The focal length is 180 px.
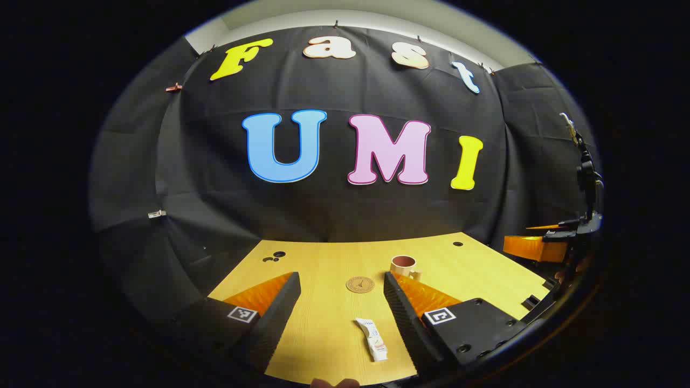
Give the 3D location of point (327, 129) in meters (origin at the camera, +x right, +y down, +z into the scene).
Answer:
(-0.067, -0.304, 0.614)

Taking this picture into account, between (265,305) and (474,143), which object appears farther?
(474,143)

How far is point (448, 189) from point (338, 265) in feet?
2.096

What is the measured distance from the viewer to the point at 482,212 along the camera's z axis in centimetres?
78.5

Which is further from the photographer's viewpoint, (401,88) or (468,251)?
(468,251)

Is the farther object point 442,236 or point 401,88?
point 442,236

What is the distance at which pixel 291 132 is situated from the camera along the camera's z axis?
0.601 m

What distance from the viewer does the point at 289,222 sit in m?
0.737

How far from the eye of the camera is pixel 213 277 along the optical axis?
55.1 cm

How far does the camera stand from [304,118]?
0.591 meters

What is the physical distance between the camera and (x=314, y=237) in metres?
0.784

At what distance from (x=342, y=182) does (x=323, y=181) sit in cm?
7.5

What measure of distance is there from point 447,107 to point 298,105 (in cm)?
66.9

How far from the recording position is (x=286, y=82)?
536 mm

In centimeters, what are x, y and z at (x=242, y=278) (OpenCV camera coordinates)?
(-34.6, 30.5, 45.3)

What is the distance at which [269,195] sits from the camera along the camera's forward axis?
2.213ft

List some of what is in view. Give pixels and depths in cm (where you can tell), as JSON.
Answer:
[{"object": "pale yellow wood-grain desktop", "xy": [323, 334]}, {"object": "small white toothpaste tube", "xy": [372, 339]}, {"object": "round brown cork-like coaster", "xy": [360, 284], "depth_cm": 49.6}]

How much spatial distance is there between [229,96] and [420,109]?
2.820 feet
